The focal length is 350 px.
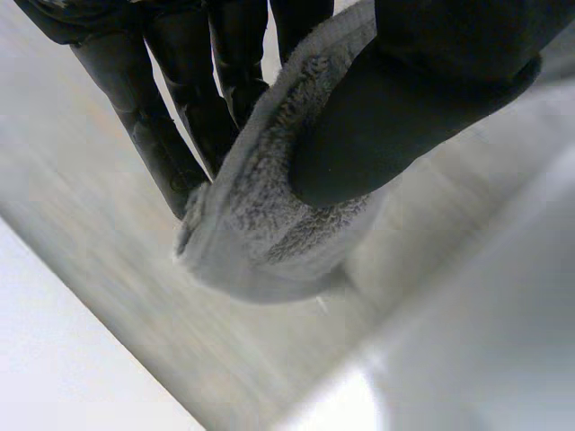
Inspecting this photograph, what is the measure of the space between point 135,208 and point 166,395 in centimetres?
30.2

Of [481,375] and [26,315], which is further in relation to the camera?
[26,315]

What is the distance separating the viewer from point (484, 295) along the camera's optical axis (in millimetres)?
470

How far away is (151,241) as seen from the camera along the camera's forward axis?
57.3cm

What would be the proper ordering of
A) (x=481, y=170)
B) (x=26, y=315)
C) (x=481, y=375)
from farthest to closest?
1. (x=481, y=170)
2. (x=26, y=315)
3. (x=481, y=375)

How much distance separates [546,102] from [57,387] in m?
0.86

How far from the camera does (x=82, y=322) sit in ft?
1.75

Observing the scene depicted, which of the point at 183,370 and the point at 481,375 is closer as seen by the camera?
the point at 481,375

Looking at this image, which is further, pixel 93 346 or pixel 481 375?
pixel 93 346

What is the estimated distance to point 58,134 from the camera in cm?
56.2

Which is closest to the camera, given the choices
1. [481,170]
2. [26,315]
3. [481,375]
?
[481,375]

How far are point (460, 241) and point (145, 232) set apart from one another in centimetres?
52.6

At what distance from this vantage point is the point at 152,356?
0.58 meters

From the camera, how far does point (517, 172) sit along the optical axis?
59.8 centimetres

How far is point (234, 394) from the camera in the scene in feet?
1.92

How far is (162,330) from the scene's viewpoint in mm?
578

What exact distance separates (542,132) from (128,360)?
0.78 metres

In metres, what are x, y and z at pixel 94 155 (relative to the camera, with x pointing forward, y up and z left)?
(0.565, 0.101, 0.312)

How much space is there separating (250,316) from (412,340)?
255 millimetres

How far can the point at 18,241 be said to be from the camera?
1.834 feet

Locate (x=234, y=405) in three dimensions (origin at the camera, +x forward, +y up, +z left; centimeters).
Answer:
(58.7, -31.3, 9.1)

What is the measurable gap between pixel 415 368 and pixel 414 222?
0.24 meters

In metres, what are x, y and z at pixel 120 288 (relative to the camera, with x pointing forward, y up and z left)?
(0.573, -0.115, 0.273)
